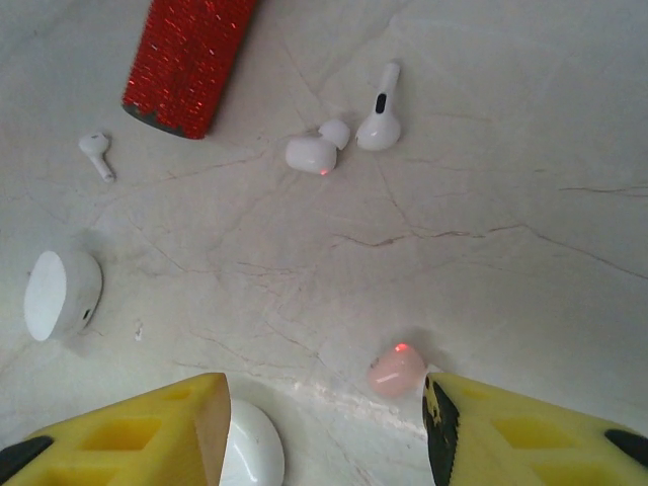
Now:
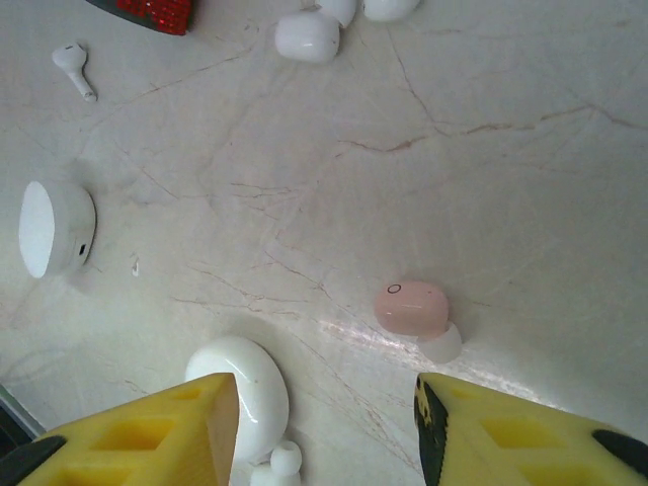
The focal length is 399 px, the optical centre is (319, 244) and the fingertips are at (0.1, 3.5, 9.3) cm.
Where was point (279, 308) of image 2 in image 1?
[278, 373]
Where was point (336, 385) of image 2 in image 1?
[328, 444]
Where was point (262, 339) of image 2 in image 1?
[261, 402]
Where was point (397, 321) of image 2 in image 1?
[383, 383]
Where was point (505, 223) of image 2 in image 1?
[467, 307]
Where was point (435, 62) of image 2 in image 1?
[411, 182]
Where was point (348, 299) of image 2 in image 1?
[340, 366]
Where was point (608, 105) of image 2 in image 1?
[534, 225]
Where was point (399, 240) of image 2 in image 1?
[383, 317]
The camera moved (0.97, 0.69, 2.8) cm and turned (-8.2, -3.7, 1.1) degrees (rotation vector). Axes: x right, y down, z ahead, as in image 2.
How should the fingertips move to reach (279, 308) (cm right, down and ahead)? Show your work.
In image 1: (278, 373)
Lens distortion: small
Without the rotation = (278, 373) rotated by (8.2, 3.7, -1.1) degrees = (307, 312)
Shift in x = 307 - 279 = 28 px
Pixels from centre = 307 - 319 = -12 px
Depth = (focal length * move right - pixels from centre * move ahead) / shift = (399 * 0.97 - (-12) * 2.8) / 28 = (387.03 - (-33.6)) / 28 = 420.63 / 28 = 15.0 cm
Right of the camera = (x - centre x) * depth / focal length = (279 - 319) * 15.0 / 399 = -1.5 cm
Down from the camera = (y - centre y) * depth / focal length = (308 - 244) * 15.0 / 399 = 2.4 cm
Offset = (right, down, depth) - fingertips = (-1.5, 2.4, 15.0) - (0.1, 3.5, 9.3) = (-1.6, -1.1, 5.7) cm
Would closing now pinch that exact spot? no
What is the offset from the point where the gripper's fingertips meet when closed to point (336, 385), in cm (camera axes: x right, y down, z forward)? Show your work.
In image 1: (328, 444)
Lens distortion: small
Without the rotation = (328, 444) rotated by (8.2, 3.7, -1.1) degrees = (356, 377)
Shift in x = 356 - 336 = 20 px
Pixels from centre = 356 - 319 = 37 px
Depth = (focal length * move right - pixels from centre * move ahead) / shift = (399 * 0.97 - 37 * 2.8) / 20 = (387.03 - 103.6) / 20 = 283.43 / 20 = 14.2 cm
Right of the camera = (x - centre x) * depth / focal length = (336 - 319) * 14.2 / 399 = 0.6 cm
Down from the camera = (y - centre y) * depth / focal length = (385 - 244) * 14.2 / 399 = 5.0 cm
Offset = (right, down, depth) - fingertips = (0.6, 5.0, 14.2) - (0.1, 3.5, 9.3) = (0.5, 1.5, 4.9) cm
Would closing now pinch that exact spot? no
